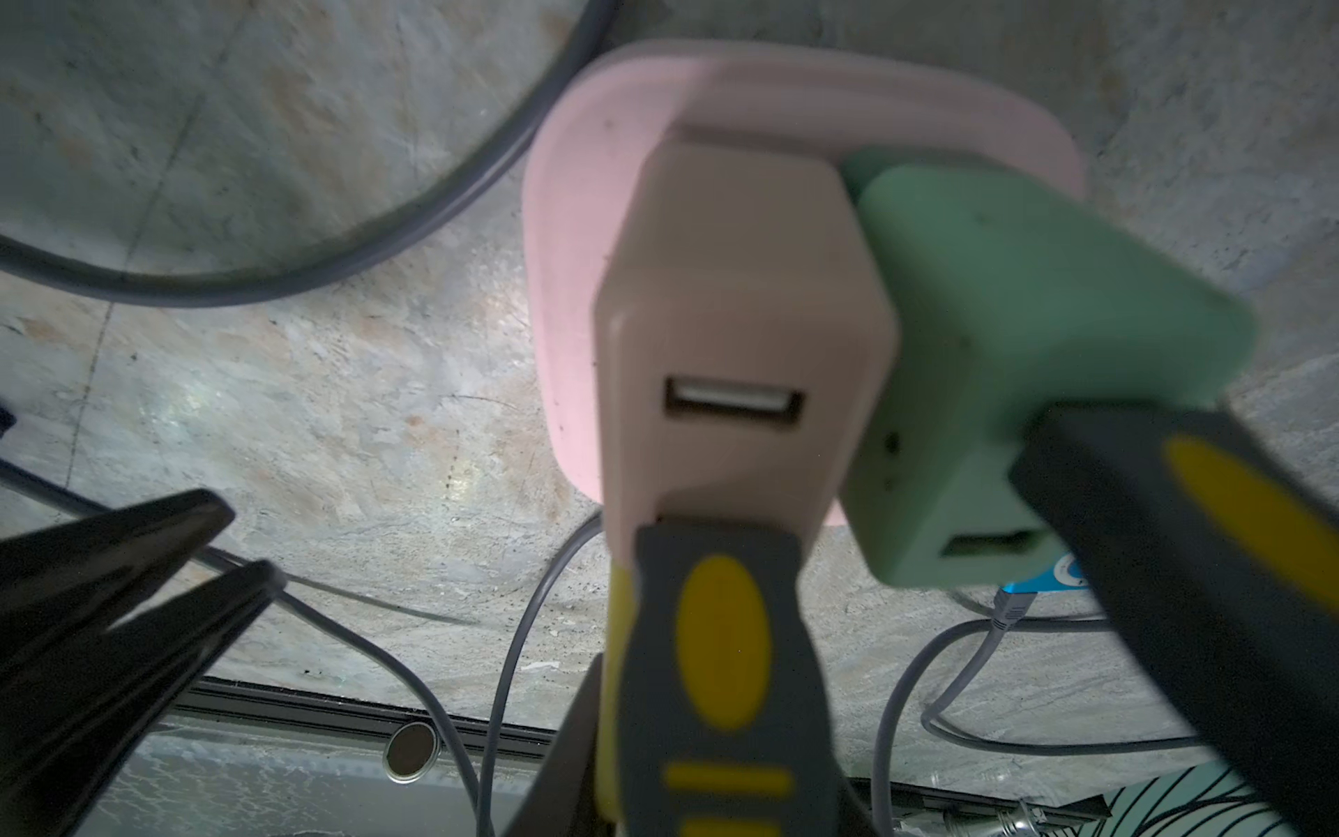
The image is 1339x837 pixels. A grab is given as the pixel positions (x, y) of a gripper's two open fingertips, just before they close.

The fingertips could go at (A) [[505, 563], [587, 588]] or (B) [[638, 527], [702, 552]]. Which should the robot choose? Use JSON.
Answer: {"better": "A", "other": "misses"}

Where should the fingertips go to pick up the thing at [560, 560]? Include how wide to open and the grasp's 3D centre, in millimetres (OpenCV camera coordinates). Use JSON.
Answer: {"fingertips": [[515, 563], [580, 585]], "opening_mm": 28, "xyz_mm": [-54, 60, 190]}

